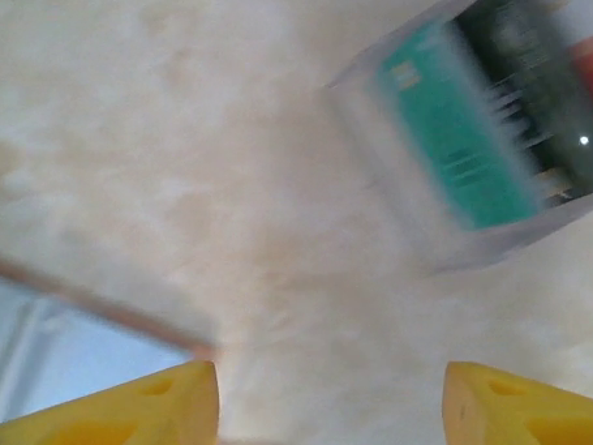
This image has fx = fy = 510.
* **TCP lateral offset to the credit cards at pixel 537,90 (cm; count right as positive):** 8
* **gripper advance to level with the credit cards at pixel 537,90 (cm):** 13
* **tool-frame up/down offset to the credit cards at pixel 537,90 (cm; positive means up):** 2
